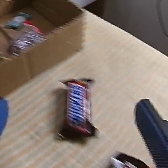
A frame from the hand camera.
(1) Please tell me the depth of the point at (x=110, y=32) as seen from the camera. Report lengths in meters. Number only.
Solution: 0.319
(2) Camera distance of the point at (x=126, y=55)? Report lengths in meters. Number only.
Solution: 0.289
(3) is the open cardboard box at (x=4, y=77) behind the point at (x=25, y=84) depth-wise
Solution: nope
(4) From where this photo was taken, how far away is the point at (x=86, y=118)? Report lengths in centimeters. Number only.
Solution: 21.1
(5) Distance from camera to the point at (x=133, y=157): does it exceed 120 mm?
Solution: yep
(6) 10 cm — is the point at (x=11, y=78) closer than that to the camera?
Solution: nope
